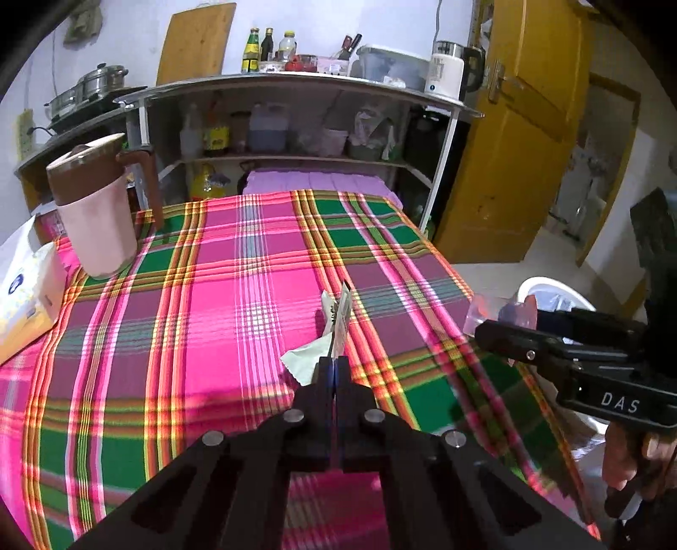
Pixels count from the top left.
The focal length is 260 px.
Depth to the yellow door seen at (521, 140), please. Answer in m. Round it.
0.76 m.
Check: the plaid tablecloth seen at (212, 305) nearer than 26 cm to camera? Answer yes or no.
Yes.
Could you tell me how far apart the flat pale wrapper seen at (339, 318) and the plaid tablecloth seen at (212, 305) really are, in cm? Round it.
11 cm.
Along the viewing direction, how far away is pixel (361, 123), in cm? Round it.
84 cm.
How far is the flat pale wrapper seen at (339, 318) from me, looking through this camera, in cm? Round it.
15 cm.
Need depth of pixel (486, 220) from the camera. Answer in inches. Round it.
41 in.
